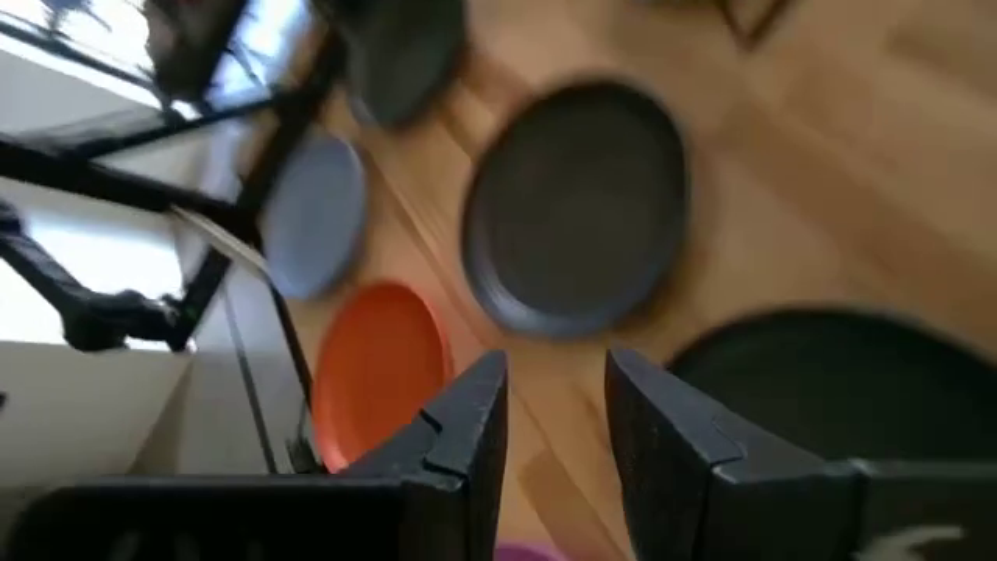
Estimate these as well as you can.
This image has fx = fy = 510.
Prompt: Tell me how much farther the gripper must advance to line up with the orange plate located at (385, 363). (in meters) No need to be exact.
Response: That'd be 0.34 m.

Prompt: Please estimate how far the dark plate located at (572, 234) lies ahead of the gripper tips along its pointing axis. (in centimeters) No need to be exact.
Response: Around 27 cm to go.

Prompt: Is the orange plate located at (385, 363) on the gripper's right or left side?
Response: Left for the orange plate located at (385, 363).

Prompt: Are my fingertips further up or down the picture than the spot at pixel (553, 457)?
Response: In the picture, the fingertips appear further up.

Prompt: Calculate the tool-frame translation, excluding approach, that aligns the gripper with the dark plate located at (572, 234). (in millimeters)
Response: Shift 38 mm right and 45 mm down.

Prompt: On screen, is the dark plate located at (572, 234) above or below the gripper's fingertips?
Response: The dark plate located at (572, 234) appears above the gripper's fingertips in the photo.

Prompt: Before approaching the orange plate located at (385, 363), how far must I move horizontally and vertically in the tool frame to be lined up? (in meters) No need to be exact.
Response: Shift 0.13 m left and 0.19 m down.

